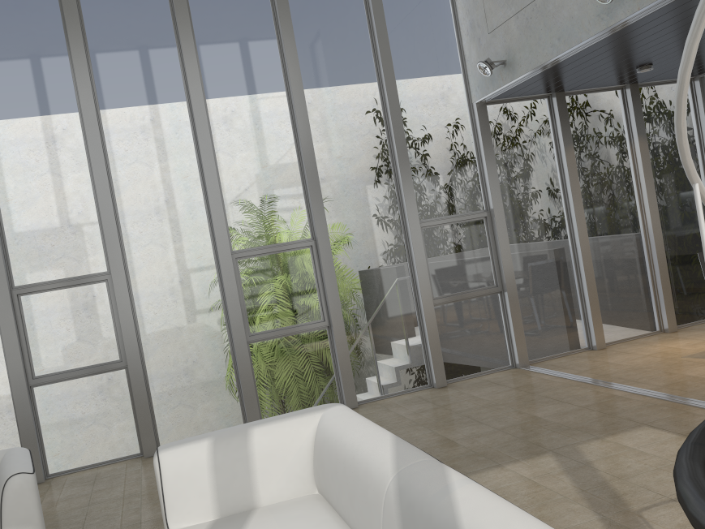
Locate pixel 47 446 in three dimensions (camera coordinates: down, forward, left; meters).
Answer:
(1.53, 6.06, 2.56)

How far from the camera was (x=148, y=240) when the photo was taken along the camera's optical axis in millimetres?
6332

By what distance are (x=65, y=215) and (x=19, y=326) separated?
998 millimetres

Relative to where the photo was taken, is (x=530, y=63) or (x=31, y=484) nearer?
(x=31, y=484)

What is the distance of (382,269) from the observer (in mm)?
6928

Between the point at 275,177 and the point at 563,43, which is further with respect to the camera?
the point at 275,177

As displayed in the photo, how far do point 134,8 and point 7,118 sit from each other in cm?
144

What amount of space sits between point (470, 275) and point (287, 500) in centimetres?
429

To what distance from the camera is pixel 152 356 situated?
20.7ft

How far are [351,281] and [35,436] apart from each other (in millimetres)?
3020

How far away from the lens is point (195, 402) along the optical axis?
6.40 metres

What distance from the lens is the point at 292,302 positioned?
667cm

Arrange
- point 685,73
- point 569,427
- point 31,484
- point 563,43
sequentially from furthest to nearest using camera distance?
1. point 563,43
2. point 569,427
3. point 31,484
4. point 685,73

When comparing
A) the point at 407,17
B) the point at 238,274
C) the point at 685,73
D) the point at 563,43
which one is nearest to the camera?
the point at 685,73

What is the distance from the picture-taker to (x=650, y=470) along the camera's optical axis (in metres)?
3.88

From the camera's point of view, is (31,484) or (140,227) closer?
(31,484)

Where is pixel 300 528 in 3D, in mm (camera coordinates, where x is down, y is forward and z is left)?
(1055, 2869, 207)

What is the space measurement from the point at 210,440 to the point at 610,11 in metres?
3.97

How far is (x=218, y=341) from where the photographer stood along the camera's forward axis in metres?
6.47

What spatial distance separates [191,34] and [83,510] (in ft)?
13.1

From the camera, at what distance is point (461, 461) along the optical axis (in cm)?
460

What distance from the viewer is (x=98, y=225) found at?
622 centimetres

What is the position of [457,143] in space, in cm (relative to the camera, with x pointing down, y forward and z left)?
(-121, 719, -105)
